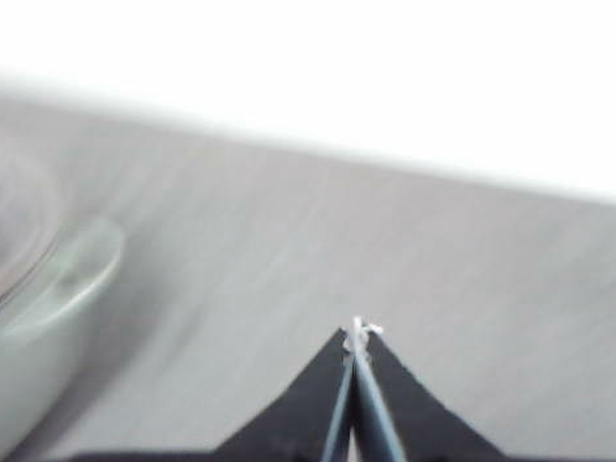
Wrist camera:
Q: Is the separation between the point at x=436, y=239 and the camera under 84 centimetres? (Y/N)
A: Y
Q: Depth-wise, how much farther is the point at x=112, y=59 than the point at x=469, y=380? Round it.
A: 31 centimetres
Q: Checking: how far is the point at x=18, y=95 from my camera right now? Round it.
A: 79 centimetres
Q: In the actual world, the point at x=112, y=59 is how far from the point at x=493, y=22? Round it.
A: 50 centimetres
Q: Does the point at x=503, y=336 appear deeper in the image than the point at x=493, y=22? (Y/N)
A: N
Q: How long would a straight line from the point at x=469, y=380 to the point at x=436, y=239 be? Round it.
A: 19 centimetres
